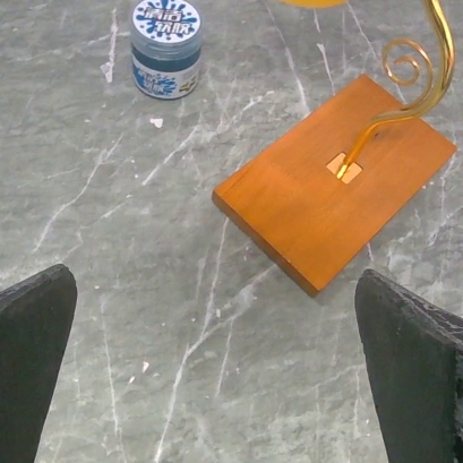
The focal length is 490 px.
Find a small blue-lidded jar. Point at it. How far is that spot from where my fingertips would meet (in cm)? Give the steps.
Where the fingertips would meet: pixel (214, 275), depth ≈ 14.9 cm
Small blue-lidded jar: pixel (166, 22), depth ≈ 42.0 cm
Forward = object depth − fingertip depth = 42.0 − 14.9 = 27.1 cm
Right of the fingertips ≈ -5.2 cm
Down from the fingertips ≈ -18.7 cm
Total distance = √(forward² + right² + down²) = √(27.1² + (-5.2)² + (-18.7)²) = 33.3 cm
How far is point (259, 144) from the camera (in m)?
0.46
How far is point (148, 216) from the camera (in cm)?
40.9
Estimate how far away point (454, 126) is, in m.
0.50
